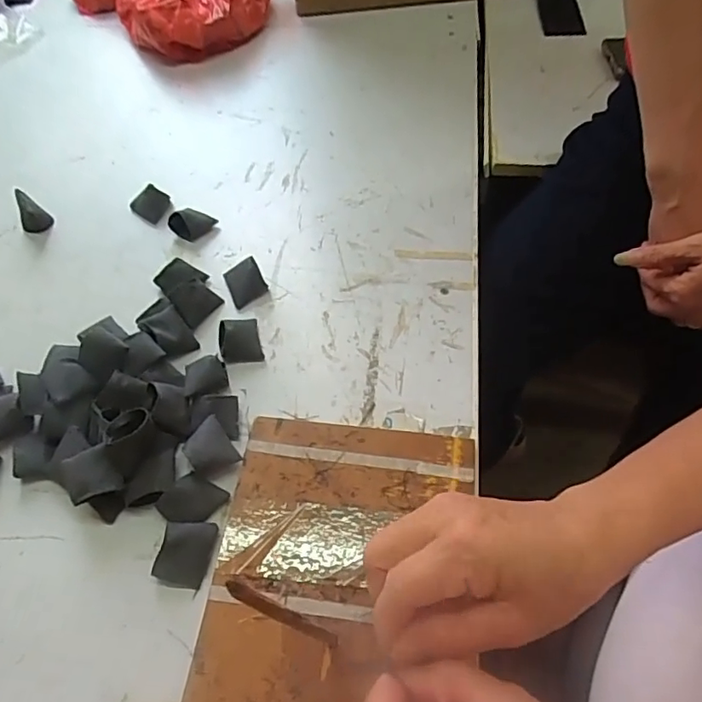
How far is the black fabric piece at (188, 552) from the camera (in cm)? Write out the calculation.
Edge pixels: (196, 522), (174, 587)
Physical size ≈ 4.9 cm
Apparent size = √((196 - 174)² + (587 - 522)²) = 69 px
Focal length ≈ 540 px
Distance from the camera = focal length · physical size / apparent size = 540 · 4.9 / 69 = 38.3 cm
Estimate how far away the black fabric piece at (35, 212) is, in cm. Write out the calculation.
Edge pixels: (14, 190), (53, 224)
Physical size ≈ 5.7 cm
Apparent size = √((53 - 14)² + (224 - 190)²) = 52 px
Distance from the camera = focal length · physical size / apparent size = 540 · 5.7 / 52 = 59.2 cm
